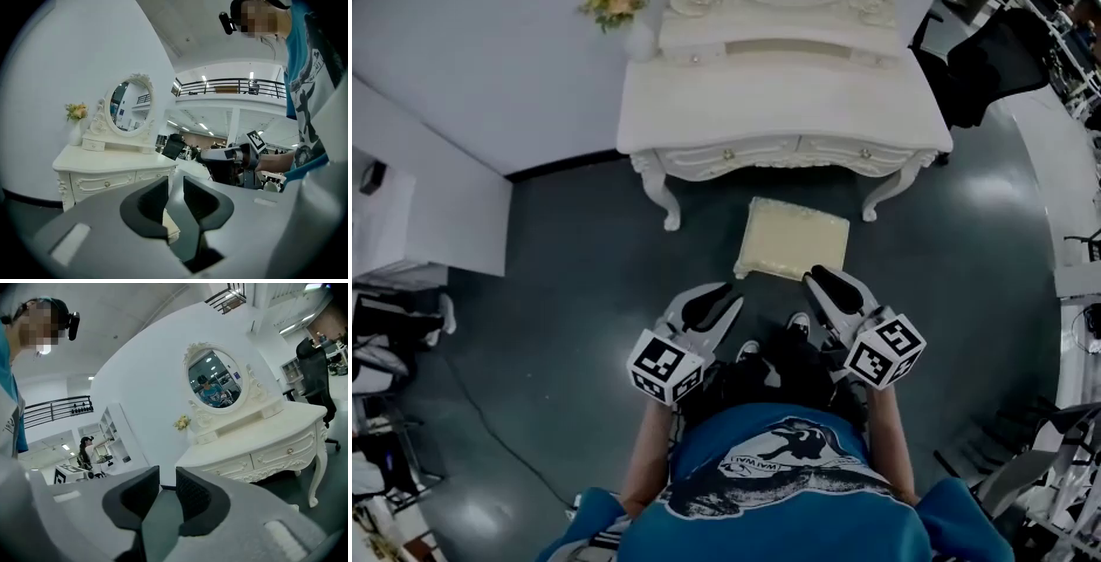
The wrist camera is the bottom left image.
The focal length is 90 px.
which one is more distant the spot at 148,414 or the spot at 152,376
The spot at 148,414.
Any idea how far the spot at 148,414 is from the spot at 152,376? Answer in centimeters.
50.7 centimetres.
Which sits further from the lens, the spot at 153,426 or the spot at 224,385?
The spot at 153,426.
Assess if the spot at 165,406 is at a larger distance from the camera than the spot at 212,460.
Yes.
Let me check the distance from the spot at 165,406 to the spot at 153,426. Answer in centimeters.
34.6 centimetres.
Depth reading at the spot at 168,450? Answer in centimeters.
117.7 centimetres.
what's the real distance the spot at 212,460 to the spot at 168,450
Answer in centimeters.
78.2 centimetres.
